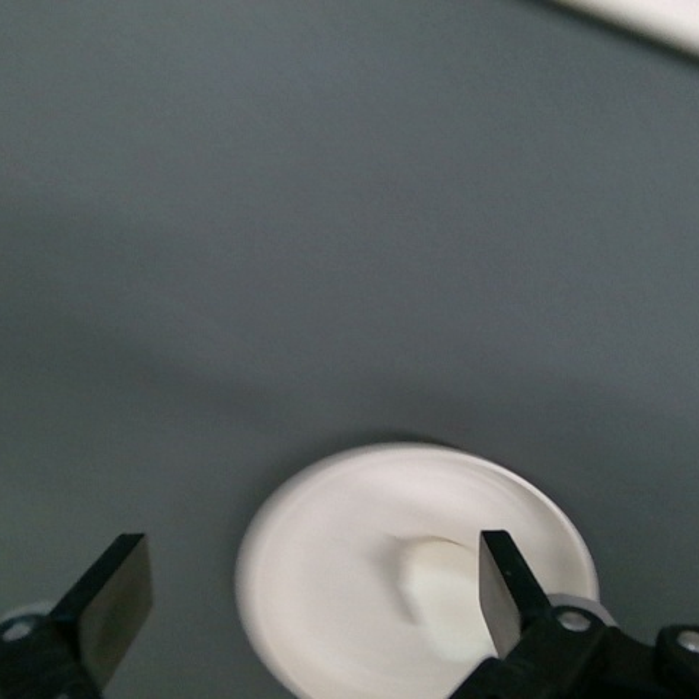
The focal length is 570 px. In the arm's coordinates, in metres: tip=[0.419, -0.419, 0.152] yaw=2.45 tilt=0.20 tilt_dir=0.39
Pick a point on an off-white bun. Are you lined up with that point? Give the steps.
Off-white bun: at (436, 587)
Going straight down, the gripper lands at: (361, 392)
Error right in the image ≈ 0.045 m
Error up in the image ≈ -0.123 m
Image right, in the arm's axes = (cos(yaw), sin(yaw)) = (cos(2.45), sin(2.45)) = (-0.770, 0.638)
Image up, in the arm's axes = (-sin(yaw), cos(yaw)) = (-0.638, -0.770)
Move = error right * image right + error up * image up = 0.045 * (-0.770, 0.638) + (-0.123) * (-0.638, -0.770) = (0.044, 0.123) m
Target = tip + move = (0.419, -0.419) + (0.044, 0.123) = (0.463, -0.296) m
Distance to move = sqrt(0.044^2 + 0.123^2) = 0.131 m
Lined up (within 0.02 m)? 0.131 >= 0.02, so no
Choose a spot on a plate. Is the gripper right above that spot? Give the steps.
Plate: at (326, 584)
Going straight down, the gripper lands at: (361, 392)
Error right in the image ≈ -0.021 m
Error up in the image ≈ -0.122 m
Image right, in the arm's axes = (cos(yaw), sin(yaw)) = (cos(2.45), sin(2.45)) = (-0.770, 0.638)
Image up, in the arm's axes = (-sin(yaw), cos(yaw)) = (-0.638, -0.770)
Move = error right * image right + error up * image up = -0.021 * (-0.770, 0.638) + (-0.122) * (-0.638, -0.770) = (0.094, 0.081) m
Target = tip + move = (0.419, -0.419) + (0.094, 0.081) = (0.513, -0.338) m
Distance to move = sqrt(0.094^2 + 0.081^2) = 0.124 m
Lined up (within 0.02 m)? 0.124 >= 0.02, so no
